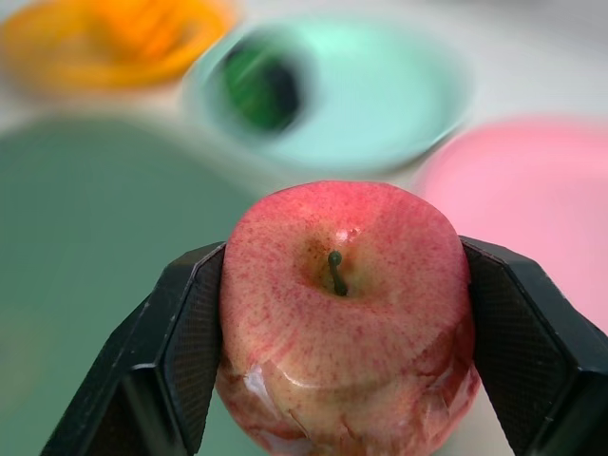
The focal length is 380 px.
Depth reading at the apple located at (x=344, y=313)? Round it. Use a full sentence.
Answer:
From the viewpoint of this photo, the apple located at (x=344, y=313) is 7cm away.
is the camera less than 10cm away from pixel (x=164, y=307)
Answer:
yes
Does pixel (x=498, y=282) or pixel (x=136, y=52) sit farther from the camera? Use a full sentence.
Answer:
Comparing pixel (x=498, y=282) with pixel (x=136, y=52), the object at greater depth is pixel (x=136, y=52).
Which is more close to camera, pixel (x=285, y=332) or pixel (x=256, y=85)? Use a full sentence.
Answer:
Checking pixel (x=285, y=332) against pixel (x=256, y=85), the one with less depth is pixel (x=285, y=332).
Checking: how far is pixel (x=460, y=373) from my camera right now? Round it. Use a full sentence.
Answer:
Judging by eye, pixel (x=460, y=373) is 7cm from the camera.
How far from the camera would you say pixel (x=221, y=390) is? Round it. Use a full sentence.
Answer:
The camera is separated from pixel (x=221, y=390) by 8cm.
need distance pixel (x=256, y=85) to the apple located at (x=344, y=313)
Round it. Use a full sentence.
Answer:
distance from pixel (x=256, y=85) to the apple located at (x=344, y=313) is roughly 19cm
